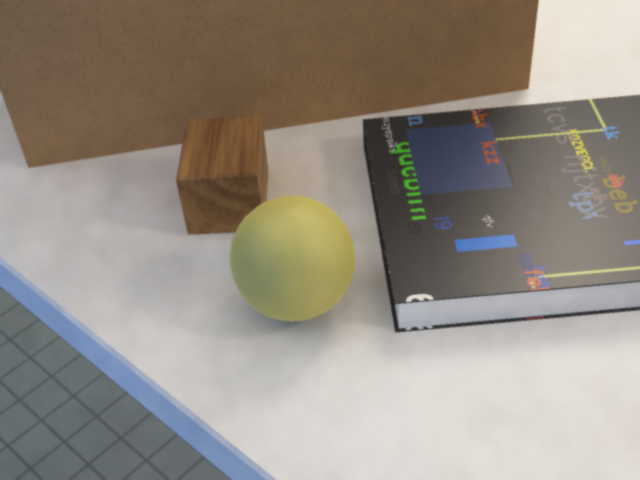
### Estimate how far from the lens the spot at (580,298) is. Use metres. A rough figure will do.
0.40

### Estimate how far from the lens the spot at (49,132) is. Use metres. A rough figure will do.
0.50

### Estimate how far from the lens the block at (221,173) is. Use metres. A rough figure will do.
0.44

### Estimate how far from the lens the ball at (292,258) is. Use metres. A rough figure will do.
0.38

